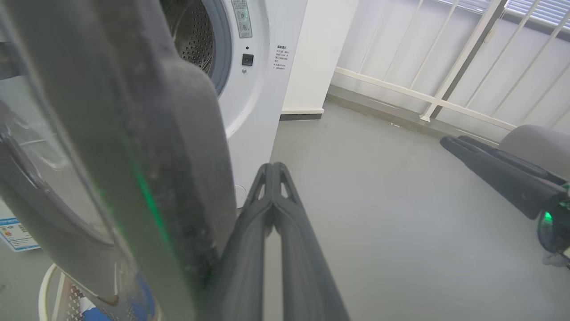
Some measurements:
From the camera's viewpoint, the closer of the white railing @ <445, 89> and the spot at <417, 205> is the spot at <417, 205>.
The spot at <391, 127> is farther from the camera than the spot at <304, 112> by 0.24 m.
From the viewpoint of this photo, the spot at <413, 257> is 0.71 m away.
